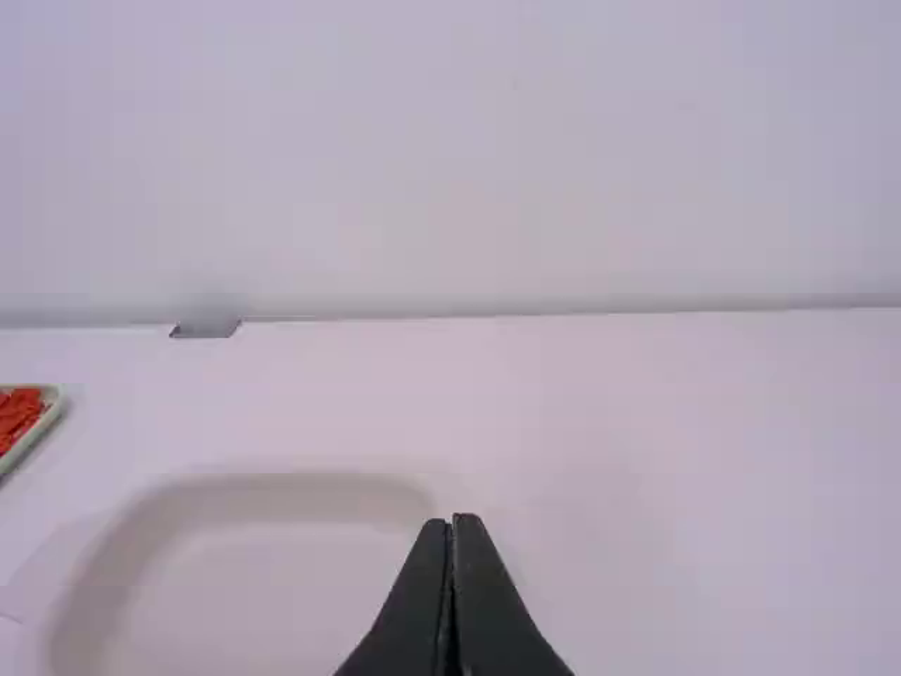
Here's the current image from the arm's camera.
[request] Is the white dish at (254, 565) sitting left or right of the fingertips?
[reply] left
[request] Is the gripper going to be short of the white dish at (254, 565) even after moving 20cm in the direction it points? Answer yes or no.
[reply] no
